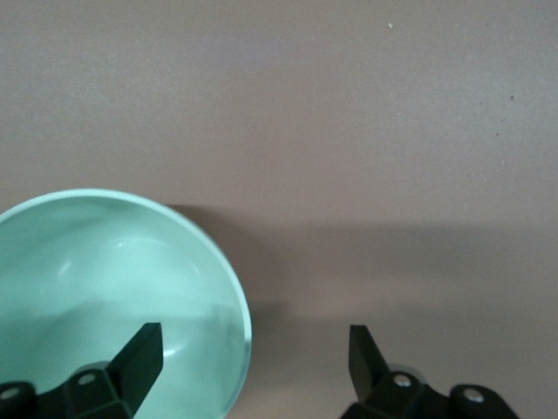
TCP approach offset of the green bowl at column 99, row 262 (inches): 1.2
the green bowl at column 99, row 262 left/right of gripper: left
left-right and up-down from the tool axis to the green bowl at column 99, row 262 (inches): left by 3.6; up by 1.1
